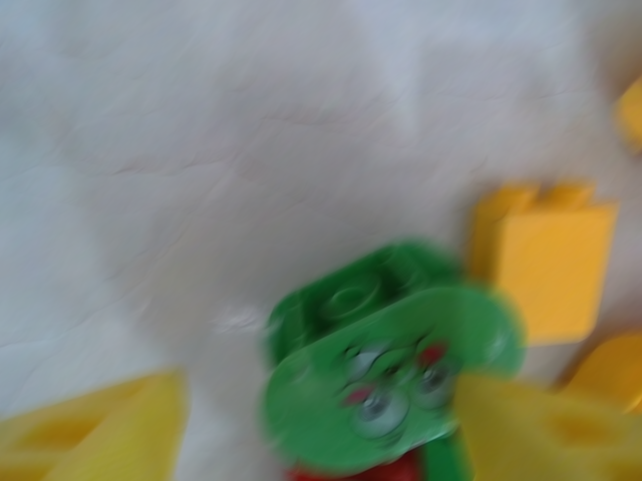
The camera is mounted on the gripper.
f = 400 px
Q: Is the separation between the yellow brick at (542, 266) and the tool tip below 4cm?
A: no
